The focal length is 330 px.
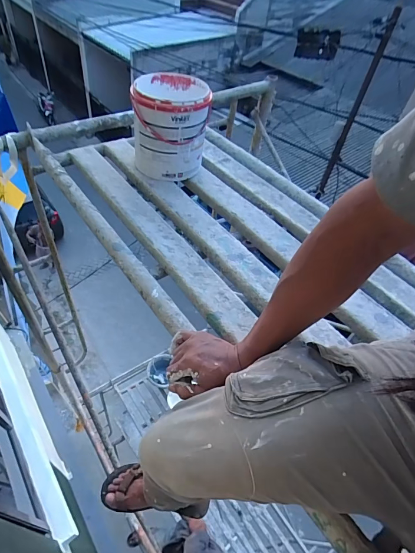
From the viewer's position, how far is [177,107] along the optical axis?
72.3cm

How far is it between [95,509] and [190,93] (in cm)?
267.1

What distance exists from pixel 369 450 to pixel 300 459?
74 mm

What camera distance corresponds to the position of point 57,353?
1811mm

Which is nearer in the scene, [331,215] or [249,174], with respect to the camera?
[331,215]

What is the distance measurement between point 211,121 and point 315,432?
1326mm

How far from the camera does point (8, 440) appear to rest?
1.34m

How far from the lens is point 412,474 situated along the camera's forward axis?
359mm

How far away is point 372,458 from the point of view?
1.200ft

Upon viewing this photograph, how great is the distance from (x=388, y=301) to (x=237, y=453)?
1.544 ft

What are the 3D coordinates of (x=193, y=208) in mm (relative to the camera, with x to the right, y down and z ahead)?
(-35, -159, 785)

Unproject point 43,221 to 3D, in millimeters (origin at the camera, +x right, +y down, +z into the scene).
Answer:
(-613, -207, 1193)

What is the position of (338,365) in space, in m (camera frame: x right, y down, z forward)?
(0.154, 0.106, 0.406)

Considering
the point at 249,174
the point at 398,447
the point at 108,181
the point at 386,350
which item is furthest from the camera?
the point at 249,174

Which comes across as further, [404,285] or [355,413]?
[404,285]

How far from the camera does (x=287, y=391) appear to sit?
39.5cm

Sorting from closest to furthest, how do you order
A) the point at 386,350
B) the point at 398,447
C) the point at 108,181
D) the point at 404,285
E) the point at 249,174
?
the point at 398,447, the point at 386,350, the point at 404,285, the point at 108,181, the point at 249,174

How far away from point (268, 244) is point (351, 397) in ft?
1.36

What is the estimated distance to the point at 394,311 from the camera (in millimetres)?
680

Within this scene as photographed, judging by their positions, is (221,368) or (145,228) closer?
(221,368)

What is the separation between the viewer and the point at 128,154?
93.0cm

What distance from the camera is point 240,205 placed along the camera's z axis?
827 mm

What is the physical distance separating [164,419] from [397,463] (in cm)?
26.7
